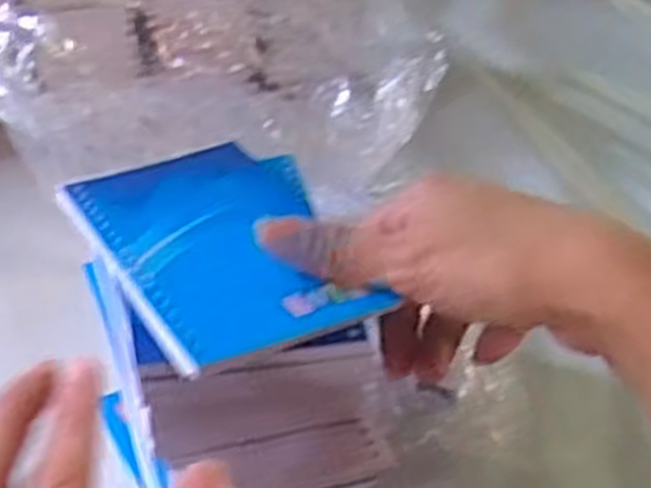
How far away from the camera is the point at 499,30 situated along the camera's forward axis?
1010mm

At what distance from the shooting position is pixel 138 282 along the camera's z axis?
0.352 m

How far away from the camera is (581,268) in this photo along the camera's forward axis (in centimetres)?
31.4

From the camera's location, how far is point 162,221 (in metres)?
0.385

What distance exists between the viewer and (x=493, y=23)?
3.383ft

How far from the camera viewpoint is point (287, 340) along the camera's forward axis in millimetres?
335

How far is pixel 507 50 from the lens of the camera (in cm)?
95.6

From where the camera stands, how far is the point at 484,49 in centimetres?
95.5

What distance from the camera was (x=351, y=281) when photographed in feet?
1.153

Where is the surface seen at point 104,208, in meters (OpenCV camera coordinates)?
(-0.088, -0.014, 0.394)

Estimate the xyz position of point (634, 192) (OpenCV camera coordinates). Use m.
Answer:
(0.237, -0.040, 0.809)
